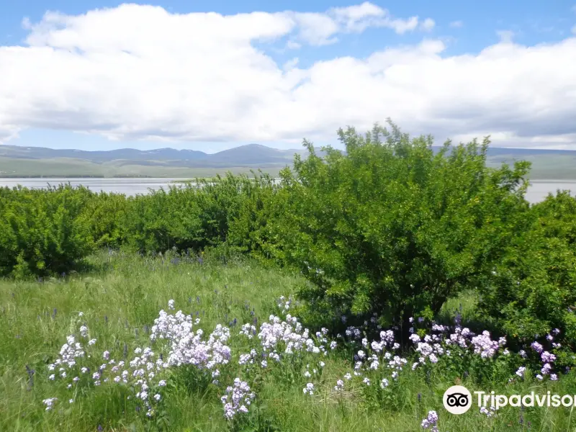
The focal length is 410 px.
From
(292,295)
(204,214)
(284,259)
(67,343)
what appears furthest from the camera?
(204,214)

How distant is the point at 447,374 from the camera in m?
3.99

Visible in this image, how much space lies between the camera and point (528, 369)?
12.7 feet

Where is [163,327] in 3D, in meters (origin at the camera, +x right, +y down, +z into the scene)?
(-1.41, 1.27, 4.63)

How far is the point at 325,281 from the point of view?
16.9ft

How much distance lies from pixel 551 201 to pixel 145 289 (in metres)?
8.27

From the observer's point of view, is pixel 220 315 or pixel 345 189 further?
pixel 220 315

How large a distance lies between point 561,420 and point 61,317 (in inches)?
234

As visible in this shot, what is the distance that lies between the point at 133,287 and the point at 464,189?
224 inches

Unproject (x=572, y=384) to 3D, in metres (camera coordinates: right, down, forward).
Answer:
(2.47, 1.46, 3.60)

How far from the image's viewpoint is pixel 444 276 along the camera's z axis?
176 inches

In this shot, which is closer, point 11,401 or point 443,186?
point 11,401

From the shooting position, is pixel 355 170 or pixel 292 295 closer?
pixel 355 170

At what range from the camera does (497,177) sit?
4948mm

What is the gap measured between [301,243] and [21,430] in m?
3.22

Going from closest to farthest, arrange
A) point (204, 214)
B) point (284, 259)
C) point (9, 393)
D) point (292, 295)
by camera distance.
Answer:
point (9, 393), point (284, 259), point (292, 295), point (204, 214)

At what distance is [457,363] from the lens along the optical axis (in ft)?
13.5

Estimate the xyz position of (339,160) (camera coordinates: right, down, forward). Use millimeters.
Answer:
(691, -740, 5497)

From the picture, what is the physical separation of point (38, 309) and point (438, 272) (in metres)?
5.67

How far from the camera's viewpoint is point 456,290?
4.79 metres

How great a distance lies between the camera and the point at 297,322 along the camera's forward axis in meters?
4.96

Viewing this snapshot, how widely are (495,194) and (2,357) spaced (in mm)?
5815

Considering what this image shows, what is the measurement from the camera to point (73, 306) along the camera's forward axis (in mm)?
6301
